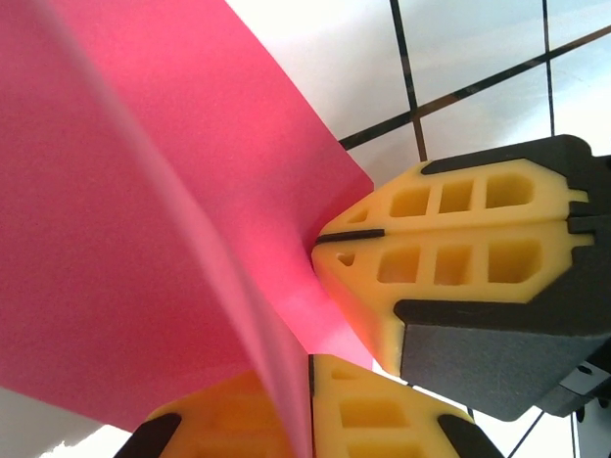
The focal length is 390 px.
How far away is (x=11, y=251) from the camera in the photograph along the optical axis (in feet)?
0.247

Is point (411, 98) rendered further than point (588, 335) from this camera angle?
Yes

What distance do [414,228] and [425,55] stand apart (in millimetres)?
74

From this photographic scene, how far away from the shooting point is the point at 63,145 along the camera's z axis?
78 mm

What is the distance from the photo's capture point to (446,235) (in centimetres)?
9.3

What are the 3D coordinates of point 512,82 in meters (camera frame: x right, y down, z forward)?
(0.092, -0.065, 0.171)

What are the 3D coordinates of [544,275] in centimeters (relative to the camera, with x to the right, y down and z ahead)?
(4.7, 0.9, 7.5)

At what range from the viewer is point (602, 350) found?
8.4cm

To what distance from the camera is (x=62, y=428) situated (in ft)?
0.280

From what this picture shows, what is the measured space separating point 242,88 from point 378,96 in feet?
0.162

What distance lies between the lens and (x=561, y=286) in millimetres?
72

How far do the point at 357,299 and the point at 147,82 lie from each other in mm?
69

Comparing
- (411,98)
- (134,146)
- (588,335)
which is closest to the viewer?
(588,335)

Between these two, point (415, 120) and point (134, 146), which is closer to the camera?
point (134, 146)

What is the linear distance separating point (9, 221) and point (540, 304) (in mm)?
103

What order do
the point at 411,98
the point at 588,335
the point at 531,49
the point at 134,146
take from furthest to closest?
the point at 531,49
the point at 411,98
the point at 134,146
the point at 588,335

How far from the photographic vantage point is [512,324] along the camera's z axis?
7.2 cm

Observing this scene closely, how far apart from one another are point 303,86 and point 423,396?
84 millimetres

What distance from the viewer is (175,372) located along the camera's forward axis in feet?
0.321

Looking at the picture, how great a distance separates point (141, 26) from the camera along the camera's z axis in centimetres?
8.3

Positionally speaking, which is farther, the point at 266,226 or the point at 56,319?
the point at 266,226

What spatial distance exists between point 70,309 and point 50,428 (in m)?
0.027

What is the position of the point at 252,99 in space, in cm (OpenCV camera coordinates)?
(-1.4, -3.4, 10.1)
